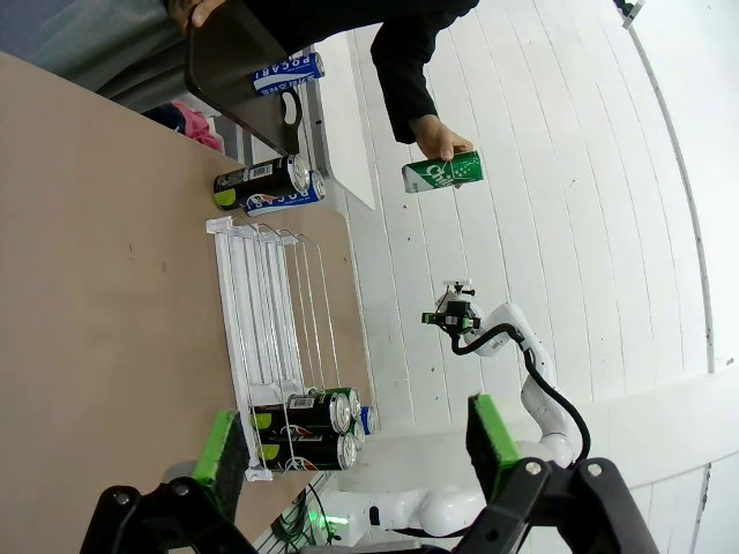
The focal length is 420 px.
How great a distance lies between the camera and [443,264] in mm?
2109

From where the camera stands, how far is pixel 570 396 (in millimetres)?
1928

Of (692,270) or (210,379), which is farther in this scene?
(692,270)

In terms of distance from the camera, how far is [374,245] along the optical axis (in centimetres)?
219.3

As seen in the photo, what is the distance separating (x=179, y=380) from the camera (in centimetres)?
45.1

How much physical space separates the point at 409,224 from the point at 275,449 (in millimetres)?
1726

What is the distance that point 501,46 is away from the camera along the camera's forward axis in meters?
2.072

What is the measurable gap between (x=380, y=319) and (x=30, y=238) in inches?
76.58

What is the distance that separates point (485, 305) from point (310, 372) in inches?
55.92

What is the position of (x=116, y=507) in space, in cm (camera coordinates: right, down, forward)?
(-6.4, 5.7, 8.1)

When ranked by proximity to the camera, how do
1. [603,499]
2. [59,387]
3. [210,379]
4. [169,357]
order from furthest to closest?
[210,379], [169,357], [59,387], [603,499]

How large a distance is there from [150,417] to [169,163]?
1.023 ft

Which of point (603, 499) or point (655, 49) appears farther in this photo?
point (655, 49)

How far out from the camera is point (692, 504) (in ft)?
5.568

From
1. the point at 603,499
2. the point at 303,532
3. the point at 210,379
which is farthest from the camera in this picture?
the point at 303,532

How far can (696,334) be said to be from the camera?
174.7cm

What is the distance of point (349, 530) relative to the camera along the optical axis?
1001 millimetres

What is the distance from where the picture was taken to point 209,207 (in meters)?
0.564

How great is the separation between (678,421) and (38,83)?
2.610m

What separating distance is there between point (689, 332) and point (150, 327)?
2388 mm

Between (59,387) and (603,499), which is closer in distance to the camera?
(603,499)

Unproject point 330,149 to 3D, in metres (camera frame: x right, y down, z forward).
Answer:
(-0.115, -0.406, 1.243)

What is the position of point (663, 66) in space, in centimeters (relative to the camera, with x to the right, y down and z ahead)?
(177.4, -129.4, 181.8)
